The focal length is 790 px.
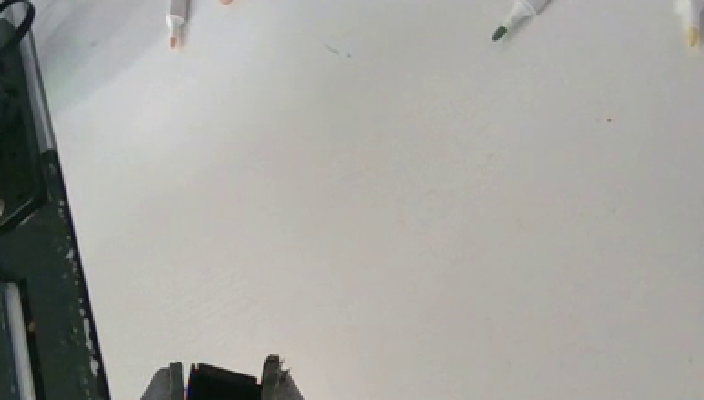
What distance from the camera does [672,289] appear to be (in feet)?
1.012

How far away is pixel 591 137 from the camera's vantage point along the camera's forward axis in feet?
1.151

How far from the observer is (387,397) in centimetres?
33.6

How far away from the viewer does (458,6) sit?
0.414 meters

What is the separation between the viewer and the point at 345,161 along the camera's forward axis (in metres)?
0.403

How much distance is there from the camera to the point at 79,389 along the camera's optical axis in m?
0.414

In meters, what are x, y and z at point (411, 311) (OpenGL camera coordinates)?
(0.025, -0.049, -0.350)

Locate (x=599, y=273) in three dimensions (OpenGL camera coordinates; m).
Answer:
(0.095, -0.029, -0.323)

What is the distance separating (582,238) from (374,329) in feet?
0.309

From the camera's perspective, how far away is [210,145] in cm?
45.2

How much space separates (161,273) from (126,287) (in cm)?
2.6

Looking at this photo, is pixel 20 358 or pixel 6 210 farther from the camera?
pixel 6 210

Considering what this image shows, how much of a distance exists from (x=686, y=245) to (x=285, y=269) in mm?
175

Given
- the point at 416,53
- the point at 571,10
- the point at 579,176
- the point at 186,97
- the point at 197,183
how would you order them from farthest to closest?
the point at 186,97 → the point at 197,183 → the point at 416,53 → the point at 571,10 → the point at 579,176

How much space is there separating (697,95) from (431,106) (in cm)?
11.2

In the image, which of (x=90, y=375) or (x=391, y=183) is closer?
(x=391, y=183)

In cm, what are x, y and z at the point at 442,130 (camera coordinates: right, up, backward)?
(4.0, 3.1, -38.5)

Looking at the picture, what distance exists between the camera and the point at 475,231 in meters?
0.355

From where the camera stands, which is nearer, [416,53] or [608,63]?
[608,63]

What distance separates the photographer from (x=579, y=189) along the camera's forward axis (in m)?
0.342

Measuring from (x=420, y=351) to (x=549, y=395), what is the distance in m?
0.057

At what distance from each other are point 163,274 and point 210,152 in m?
0.076

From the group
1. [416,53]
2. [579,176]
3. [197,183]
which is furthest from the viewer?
[197,183]
